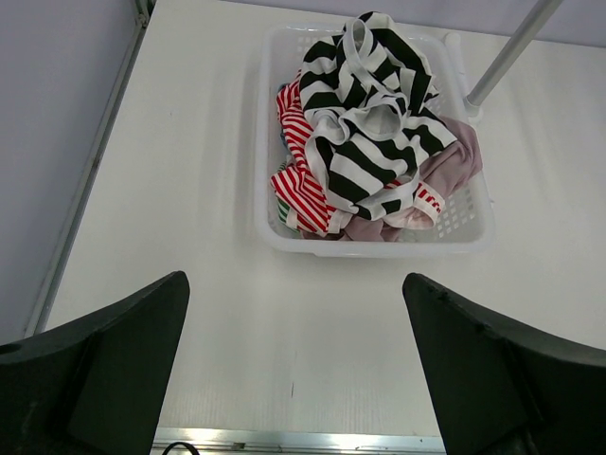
if the hand moves 400 millimetres straight ahead, does it still fall short of the basket at [398, 245]
Answer in JSON. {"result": false}
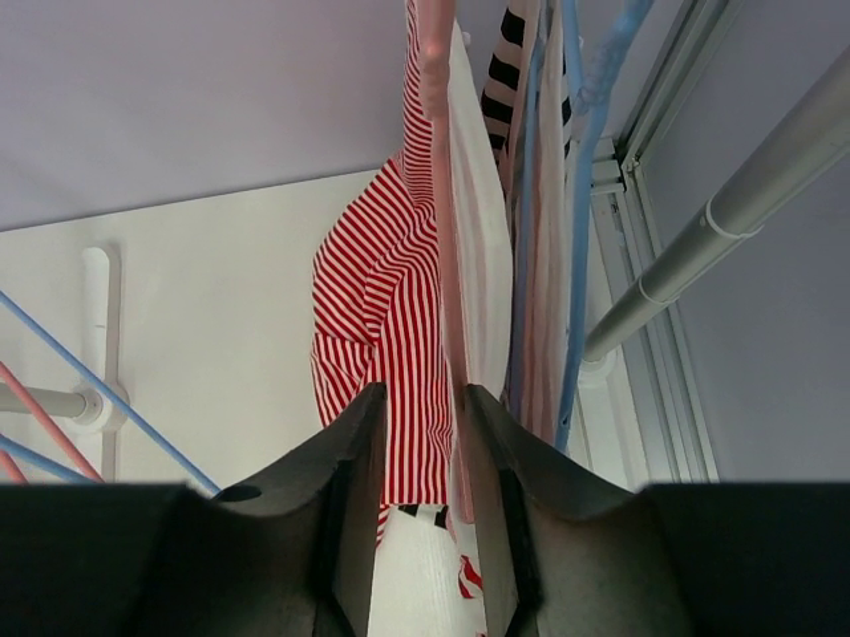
if the hand moves 28 millimetres straight ahead, does it still fall short of the rail at [744, 186]
Answer in JSON. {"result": true}
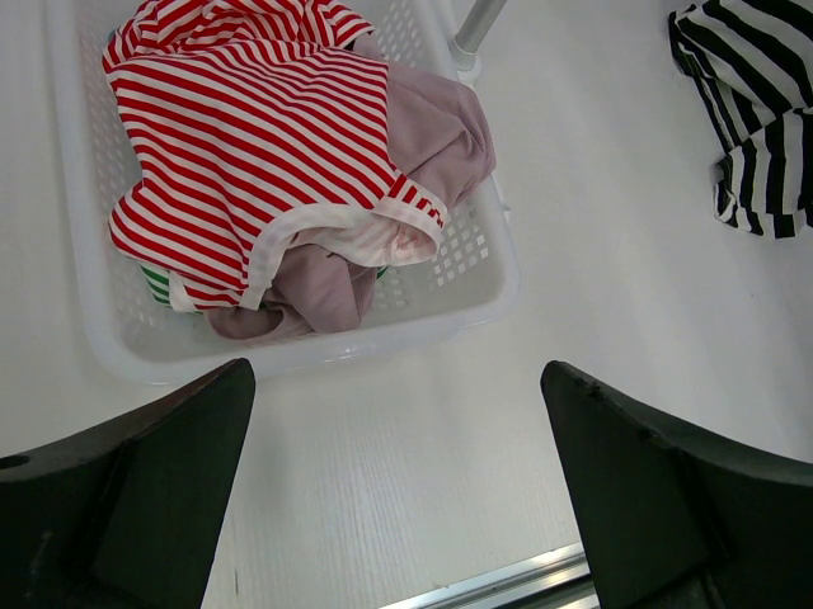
if the hand moves 94 millimetres straight ahead, does it still fall short of the white basket at [477, 298]
Answer in JSON. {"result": true}
